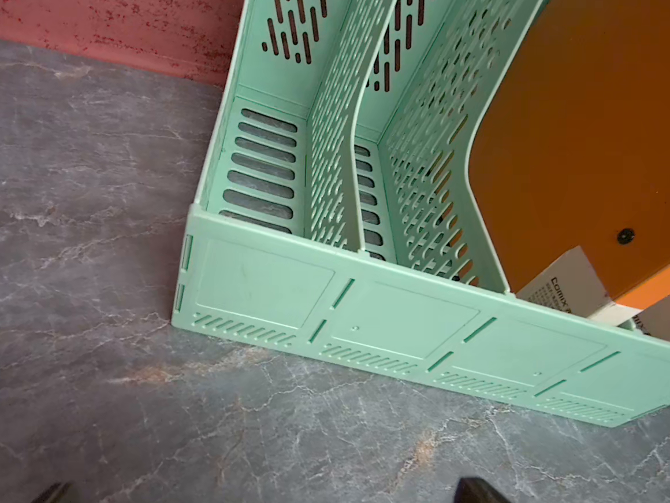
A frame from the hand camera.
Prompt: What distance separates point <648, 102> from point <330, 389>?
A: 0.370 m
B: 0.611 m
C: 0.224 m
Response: C

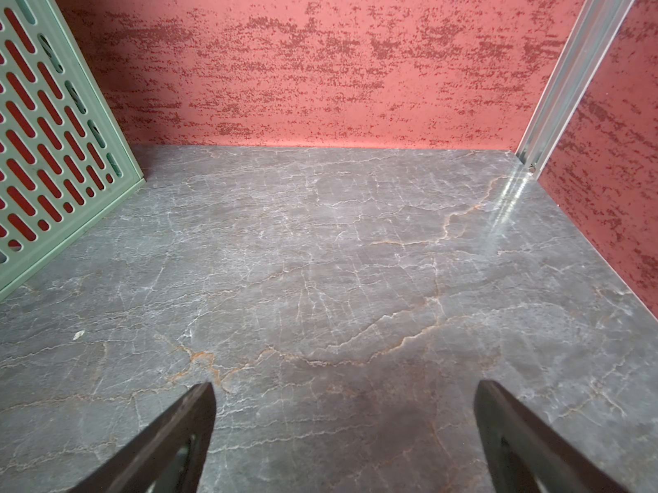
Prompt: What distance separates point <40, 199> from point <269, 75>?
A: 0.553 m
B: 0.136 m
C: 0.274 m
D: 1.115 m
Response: C

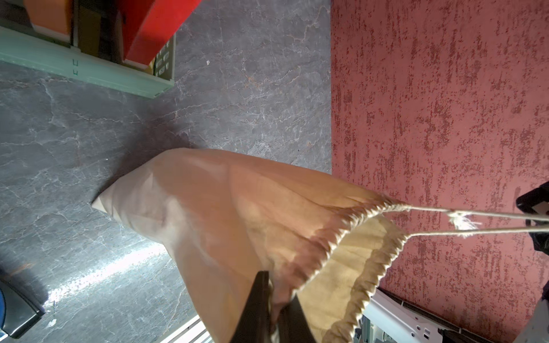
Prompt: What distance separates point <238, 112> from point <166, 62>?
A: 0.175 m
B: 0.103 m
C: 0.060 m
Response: A

